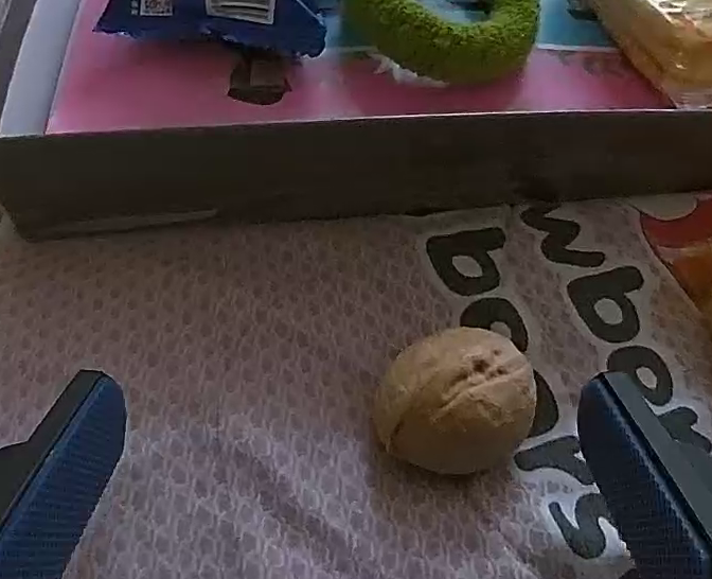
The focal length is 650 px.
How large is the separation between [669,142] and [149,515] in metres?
0.155

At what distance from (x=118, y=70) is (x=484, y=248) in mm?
119

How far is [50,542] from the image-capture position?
0.085 m

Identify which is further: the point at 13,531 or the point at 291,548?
the point at 291,548

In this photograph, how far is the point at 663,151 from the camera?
0.161 metres

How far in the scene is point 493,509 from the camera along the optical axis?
13.0cm

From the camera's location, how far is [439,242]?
167mm

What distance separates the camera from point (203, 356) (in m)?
0.145

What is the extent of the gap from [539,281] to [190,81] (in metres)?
0.114

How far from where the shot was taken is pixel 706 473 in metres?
0.084

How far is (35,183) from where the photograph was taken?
141 millimetres

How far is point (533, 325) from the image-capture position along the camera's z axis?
15.7cm

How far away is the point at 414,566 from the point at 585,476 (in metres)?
0.042

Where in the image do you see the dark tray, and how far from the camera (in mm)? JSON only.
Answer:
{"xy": [422, 170], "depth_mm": 156}

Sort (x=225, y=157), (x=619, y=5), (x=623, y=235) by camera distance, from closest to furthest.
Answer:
(x=225, y=157) < (x=623, y=235) < (x=619, y=5)

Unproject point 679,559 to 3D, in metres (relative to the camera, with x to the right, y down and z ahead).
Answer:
(0.043, 0.038, 0.075)

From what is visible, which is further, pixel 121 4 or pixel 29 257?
pixel 121 4

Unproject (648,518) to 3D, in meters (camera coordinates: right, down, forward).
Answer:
(0.043, 0.035, 0.087)
